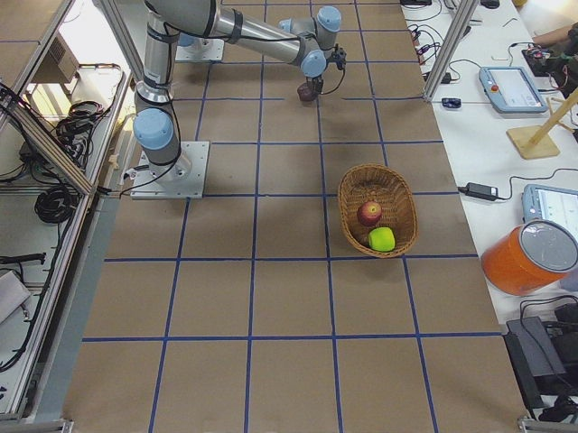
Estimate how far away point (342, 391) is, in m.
0.878
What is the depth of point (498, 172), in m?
1.317
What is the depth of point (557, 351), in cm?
90.7
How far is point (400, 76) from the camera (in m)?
1.495
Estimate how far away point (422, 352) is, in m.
0.924
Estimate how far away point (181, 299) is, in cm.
100.4
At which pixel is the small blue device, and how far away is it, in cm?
(446, 102), 149.4 cm
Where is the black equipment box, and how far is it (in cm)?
(544, 355), 90.1 cm
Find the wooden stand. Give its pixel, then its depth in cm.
(532, 142), 137.0 cm
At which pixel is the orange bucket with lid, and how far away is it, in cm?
(532, 255), 92.1 cm
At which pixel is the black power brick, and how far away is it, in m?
(471, 188), 1.261 m
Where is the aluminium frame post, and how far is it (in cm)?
(462, 19), 110.2 cm
